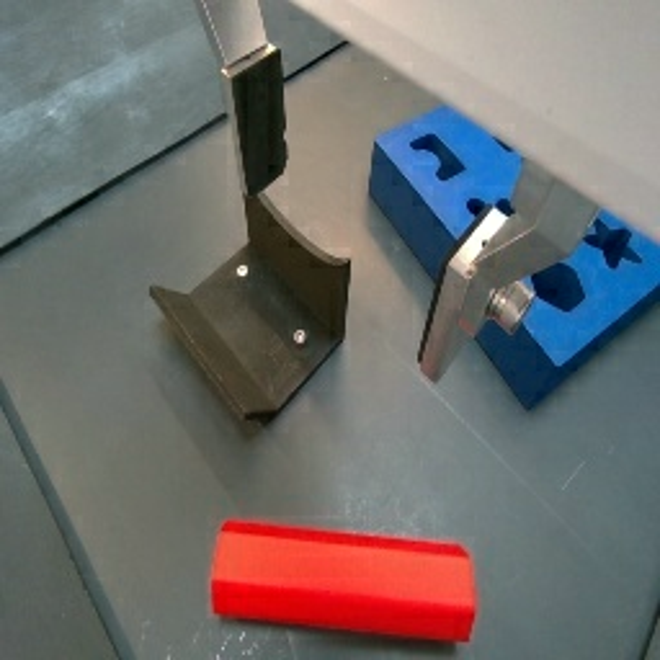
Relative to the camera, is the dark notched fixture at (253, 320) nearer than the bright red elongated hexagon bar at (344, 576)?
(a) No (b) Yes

a

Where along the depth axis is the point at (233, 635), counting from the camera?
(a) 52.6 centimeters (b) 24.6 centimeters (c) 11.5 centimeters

b

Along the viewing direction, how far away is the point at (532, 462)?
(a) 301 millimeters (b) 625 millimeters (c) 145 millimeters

a

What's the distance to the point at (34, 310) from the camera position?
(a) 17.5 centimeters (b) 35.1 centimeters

b

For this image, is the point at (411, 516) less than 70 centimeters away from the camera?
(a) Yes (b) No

a

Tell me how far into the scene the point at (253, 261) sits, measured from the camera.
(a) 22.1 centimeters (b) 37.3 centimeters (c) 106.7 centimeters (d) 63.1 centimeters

b

